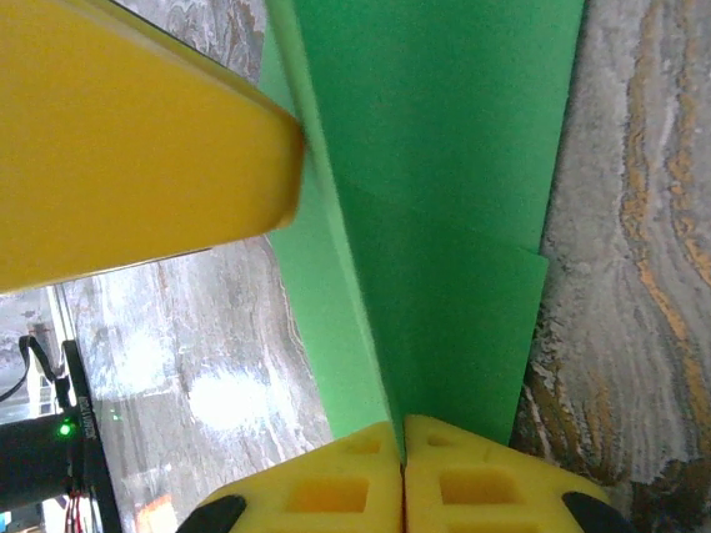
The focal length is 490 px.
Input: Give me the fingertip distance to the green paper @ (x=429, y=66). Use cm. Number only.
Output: 6.9
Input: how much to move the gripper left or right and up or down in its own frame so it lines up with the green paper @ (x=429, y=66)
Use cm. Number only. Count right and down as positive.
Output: [0.4, -6.6]
